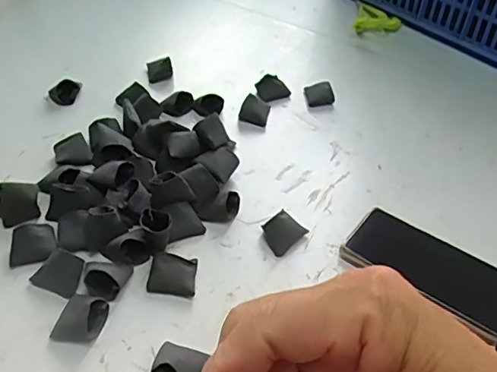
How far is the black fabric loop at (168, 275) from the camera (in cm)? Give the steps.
Edge pixels: (149, 272), (195, 279)
Actual size ≈ 4.1 cm
Apparent size = √((195 - 149)² + (279 - 272)²) = 47 px
Focal length ≈ 520 px
Depth = focal length × actual size / apparent size = 520 × 4.1 / 47 = 45.4 cm
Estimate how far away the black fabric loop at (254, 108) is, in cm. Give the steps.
Edge pixels: (256, 96), (248, 123)
Actual size ≈ 3.5 cm
Apparent size = √((256 - 248)² + (123 - 96)²) = 28 px
Depth = focal length × actual size / apparent size = 520 × 3.5 / 28 = 65.0 cm
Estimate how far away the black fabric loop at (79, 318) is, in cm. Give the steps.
Edge pixels: (94, 297), (70, 342)
Actual size ≈ 4.2 cm
Apparent size = √((94 - 70)² + (342 - 297)²) = 51 px
Depth = focal length × actual size / apparent size = 520 × 4.2 / 51 = 42.8 cm
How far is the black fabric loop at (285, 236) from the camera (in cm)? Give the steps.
Edge pixels: (274, 254), (304, 227)
Actual size ≈ 4.0 cm
Apparent size = √((304 - 274)² + (254 - 227)²) = 40 px
Depth = focal length × actual size / apparent size = 520 × 4.0 / 40 = 52.0 cm
